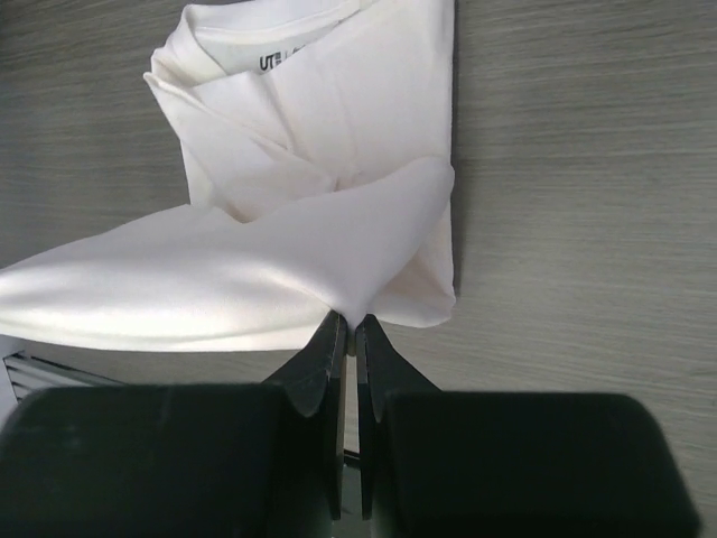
Prompt: How far apart, point to point, are the surface at column 46, row 230 and the surface at column 221, row 306 in cm?
Response: 48.7 centimeters

Prompt: Estimate depth: the surface at column 221, row 306. I need it in cm.
Response: 17.7 centimeters

Prompt: Of the surface at column 27, row 27 and the surface at column 505, row 317, is the latter farther from the camera?
Response: no

Prompt: how far between the surface at column 15, row 146 and the surface at column 505, row 317
I need it in cm.
Response: 56.7 centimeters

